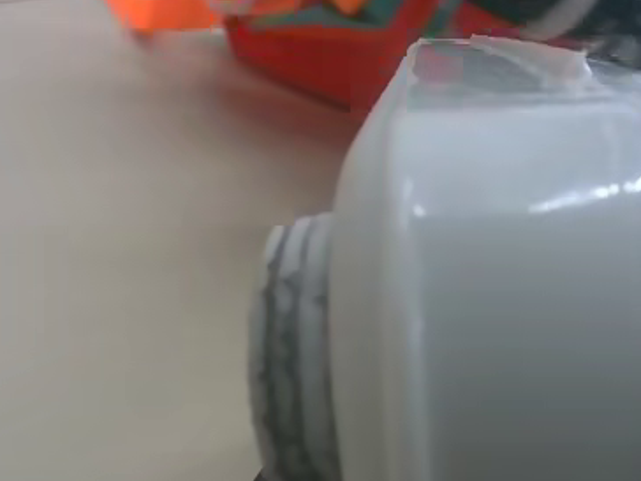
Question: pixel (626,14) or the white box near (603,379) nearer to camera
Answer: Looks like the white box near (603,379).

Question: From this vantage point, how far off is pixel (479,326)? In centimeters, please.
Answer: That's 5.0cm.

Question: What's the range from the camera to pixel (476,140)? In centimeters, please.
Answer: The depth is 5.9cm.

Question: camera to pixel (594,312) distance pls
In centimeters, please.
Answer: Roughly 4.9cm.

